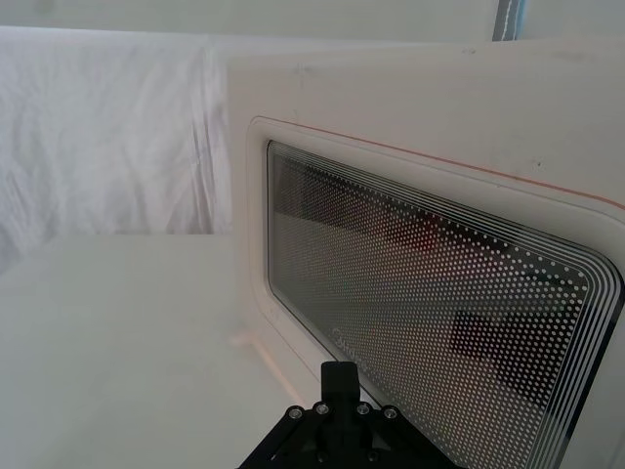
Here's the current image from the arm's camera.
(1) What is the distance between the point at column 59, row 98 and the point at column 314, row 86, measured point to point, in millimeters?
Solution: I get 584 millimeters.
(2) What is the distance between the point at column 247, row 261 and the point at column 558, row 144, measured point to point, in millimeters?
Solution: I get 276 millimeters.
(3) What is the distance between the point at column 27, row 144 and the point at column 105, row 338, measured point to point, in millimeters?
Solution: I get 438 millimeters.
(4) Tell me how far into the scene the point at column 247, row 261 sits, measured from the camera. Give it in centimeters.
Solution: I'd say 34.8 centimeters.
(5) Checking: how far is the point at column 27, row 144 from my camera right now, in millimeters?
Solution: Its depth is about 625 millimeters.
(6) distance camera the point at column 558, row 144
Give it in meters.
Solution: Its depth is about 0.111 meters.
